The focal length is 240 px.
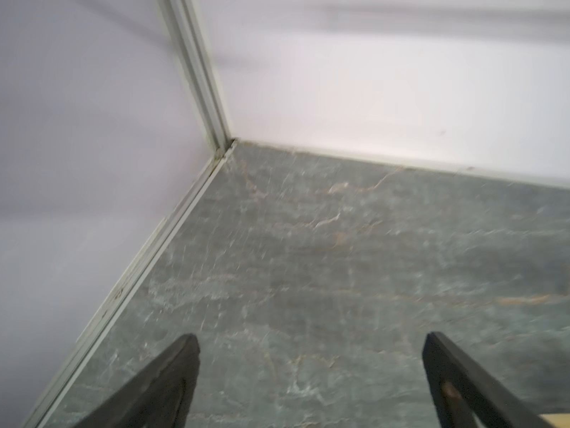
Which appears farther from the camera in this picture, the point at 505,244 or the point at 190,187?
the point at 190,187

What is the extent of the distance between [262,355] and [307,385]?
5.0 cm

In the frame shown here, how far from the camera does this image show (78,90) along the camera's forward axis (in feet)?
0.94

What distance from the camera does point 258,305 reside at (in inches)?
10.68

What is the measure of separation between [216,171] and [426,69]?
0.35 meters

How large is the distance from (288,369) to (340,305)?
7.7cm

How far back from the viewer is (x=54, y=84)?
26.7 cm

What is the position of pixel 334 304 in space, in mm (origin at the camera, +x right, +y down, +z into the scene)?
(56, 93, 261)

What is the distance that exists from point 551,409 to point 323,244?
24.4 cm

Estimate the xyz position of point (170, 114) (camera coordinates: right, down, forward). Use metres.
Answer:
(-0.184, -0.152, 0.408)

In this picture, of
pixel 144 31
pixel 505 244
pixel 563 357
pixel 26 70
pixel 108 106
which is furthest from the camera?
pixel 144 31

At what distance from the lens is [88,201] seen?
314 mm

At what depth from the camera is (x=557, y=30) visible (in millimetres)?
248

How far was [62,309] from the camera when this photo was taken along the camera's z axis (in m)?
0.30

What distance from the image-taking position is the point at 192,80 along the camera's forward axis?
42.7 centimetres

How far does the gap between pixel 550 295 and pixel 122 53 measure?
0.57 metres

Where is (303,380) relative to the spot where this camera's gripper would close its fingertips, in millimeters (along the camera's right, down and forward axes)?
(9, 95, 128)

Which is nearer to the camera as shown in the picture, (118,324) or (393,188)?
(118,324)

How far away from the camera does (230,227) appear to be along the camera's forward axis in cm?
34.2

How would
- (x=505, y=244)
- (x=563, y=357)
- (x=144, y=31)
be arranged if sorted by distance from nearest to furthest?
(x=563, y=357) < (x=505, y=244) < (x=144, y=31)

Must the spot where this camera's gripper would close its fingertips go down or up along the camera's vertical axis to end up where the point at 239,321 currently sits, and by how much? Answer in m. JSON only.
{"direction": "down", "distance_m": 0.058}

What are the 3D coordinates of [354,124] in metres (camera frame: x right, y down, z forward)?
(0.123, -0.146, 0.406)

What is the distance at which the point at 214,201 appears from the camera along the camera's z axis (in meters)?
0.38

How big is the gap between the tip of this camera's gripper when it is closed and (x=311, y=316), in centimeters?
17.1

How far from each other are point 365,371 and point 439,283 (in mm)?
125

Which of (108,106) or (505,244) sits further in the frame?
(108,106)

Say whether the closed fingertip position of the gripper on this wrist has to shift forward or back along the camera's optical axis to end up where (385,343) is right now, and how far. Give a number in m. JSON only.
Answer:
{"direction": "forward", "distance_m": 0.137}
